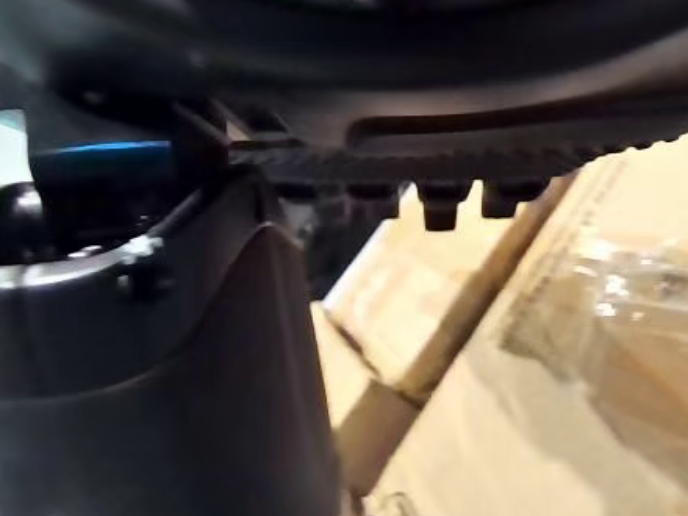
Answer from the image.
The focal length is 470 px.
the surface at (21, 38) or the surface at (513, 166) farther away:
The surface at (513, 166)
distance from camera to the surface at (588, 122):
6.2 cm
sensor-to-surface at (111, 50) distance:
4.9 cm
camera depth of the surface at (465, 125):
6.1 cm
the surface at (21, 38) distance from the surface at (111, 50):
1.1 cm
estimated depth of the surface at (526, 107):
5.7 cm
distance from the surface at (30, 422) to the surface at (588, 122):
7.3 cm
